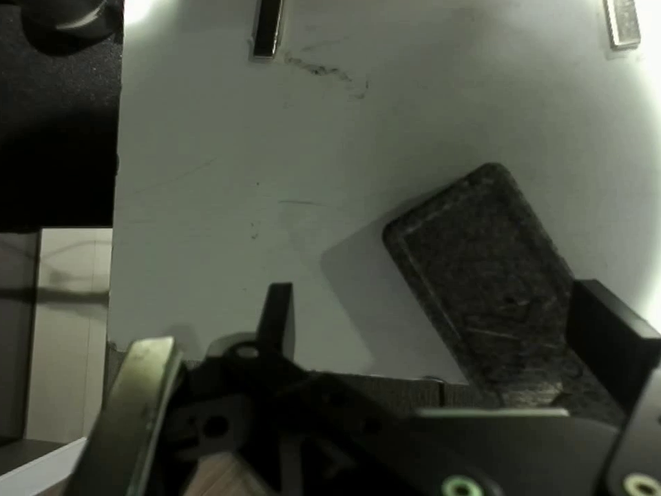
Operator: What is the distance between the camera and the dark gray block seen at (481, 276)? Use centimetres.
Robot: 17.4 cm
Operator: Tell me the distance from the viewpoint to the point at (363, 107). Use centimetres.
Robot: 21.3 cm
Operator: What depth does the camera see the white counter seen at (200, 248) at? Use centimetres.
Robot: 22.4 cm
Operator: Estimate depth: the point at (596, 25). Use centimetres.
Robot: 19.6 cm
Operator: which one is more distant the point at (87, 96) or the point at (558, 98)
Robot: the point at (87, 96)
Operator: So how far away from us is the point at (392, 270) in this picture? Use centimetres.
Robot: 20.7 cm
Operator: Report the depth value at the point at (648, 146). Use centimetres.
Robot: 19.0 cm
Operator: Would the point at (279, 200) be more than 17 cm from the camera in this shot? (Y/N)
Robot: Y
